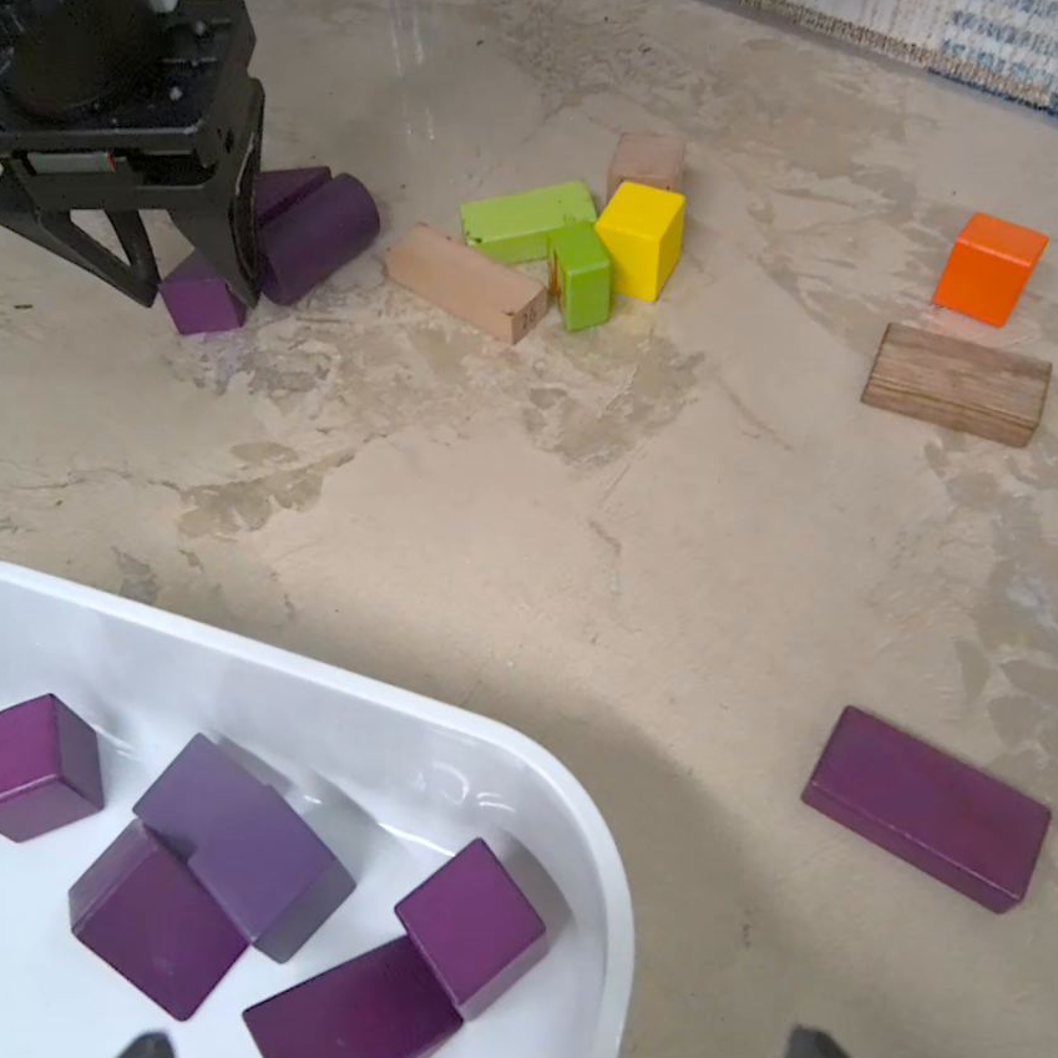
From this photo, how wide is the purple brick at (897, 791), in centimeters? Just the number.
3.2
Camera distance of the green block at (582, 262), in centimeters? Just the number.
34.5
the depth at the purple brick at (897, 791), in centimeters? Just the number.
24.2
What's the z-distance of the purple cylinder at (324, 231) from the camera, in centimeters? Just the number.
37.7
